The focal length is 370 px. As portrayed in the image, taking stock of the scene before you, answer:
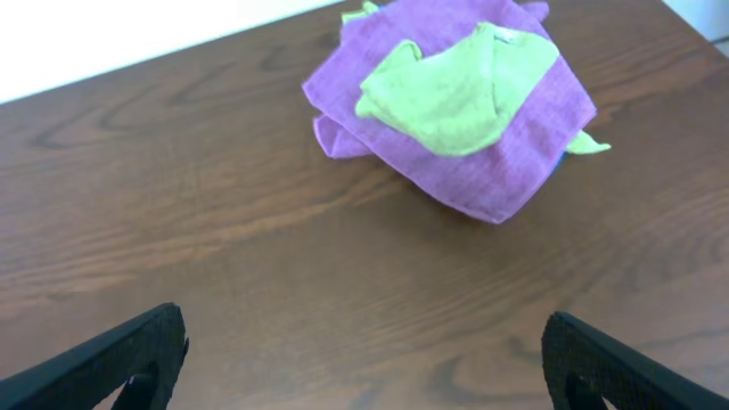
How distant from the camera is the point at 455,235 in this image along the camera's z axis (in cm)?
38.4

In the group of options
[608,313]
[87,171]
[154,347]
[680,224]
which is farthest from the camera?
[87,171]

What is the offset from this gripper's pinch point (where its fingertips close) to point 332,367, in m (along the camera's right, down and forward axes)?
(-0.027, 0.117, 0.246)

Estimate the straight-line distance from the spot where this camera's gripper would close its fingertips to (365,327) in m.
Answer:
0.273

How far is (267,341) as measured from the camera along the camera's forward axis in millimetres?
358

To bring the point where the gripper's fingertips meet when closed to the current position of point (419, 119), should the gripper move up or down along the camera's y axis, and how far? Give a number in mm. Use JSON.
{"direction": "up", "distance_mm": 122}

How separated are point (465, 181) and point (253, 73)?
332 millimetres

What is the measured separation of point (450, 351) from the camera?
0.337 m

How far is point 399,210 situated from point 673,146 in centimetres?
31.0

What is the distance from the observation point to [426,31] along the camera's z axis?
455 mm

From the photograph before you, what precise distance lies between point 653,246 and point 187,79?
60.5cm

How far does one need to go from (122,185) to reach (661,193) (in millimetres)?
615

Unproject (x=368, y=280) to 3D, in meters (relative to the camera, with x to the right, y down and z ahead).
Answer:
(0.008, 0.078, 0.373)

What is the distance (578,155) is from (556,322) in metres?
0.386

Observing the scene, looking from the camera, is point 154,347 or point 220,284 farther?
point 220,284

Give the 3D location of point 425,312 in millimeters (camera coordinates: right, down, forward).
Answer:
(62, 105, 354)

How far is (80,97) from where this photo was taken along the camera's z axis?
539mm

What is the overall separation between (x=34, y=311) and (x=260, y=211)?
0.263 meters

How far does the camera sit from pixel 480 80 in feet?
1.188

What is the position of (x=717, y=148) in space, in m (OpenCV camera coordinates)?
(0.385, -0.059, 0.396)

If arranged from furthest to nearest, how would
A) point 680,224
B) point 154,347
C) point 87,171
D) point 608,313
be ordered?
point 87,171 → point 680,224 → point 608,313 → point 154,347

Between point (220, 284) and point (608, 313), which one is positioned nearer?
point (608, 313)

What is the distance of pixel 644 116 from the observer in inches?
16.63

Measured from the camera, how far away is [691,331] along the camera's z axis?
0.322 m

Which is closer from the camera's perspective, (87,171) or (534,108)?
(534,108)

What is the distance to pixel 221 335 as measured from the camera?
364mm

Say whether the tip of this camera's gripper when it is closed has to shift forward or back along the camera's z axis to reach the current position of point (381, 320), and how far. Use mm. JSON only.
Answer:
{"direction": "forward", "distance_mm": 260}
